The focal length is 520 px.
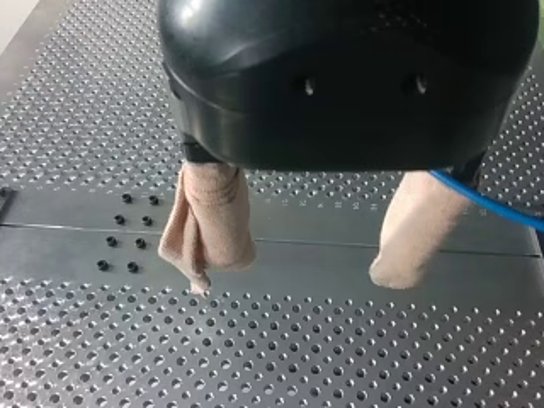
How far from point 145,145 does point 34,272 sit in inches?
7.96

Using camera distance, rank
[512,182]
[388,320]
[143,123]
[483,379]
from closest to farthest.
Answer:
[483,379], [388,320], [512,182], [143,123]

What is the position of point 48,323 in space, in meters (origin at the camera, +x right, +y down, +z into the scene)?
(-0.208, 0.112, 0.488)

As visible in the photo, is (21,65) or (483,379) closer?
(483,379)

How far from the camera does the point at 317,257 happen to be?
53.2 centimetres

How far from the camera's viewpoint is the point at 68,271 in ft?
1.725

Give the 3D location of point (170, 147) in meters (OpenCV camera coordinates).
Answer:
(-0.124, -0.070, 0.644)

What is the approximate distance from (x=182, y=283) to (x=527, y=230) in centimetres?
37.0

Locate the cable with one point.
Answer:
(534, 223)

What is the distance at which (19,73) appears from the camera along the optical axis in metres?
0.742

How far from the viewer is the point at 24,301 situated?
50.4 cm

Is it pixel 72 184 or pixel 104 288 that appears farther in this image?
pixel 72 184

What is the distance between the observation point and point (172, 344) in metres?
0.471

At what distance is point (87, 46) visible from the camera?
0.785m

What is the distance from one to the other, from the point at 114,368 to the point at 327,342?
0.191 m

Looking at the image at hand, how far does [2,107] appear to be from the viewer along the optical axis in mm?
694

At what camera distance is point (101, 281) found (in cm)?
51.8
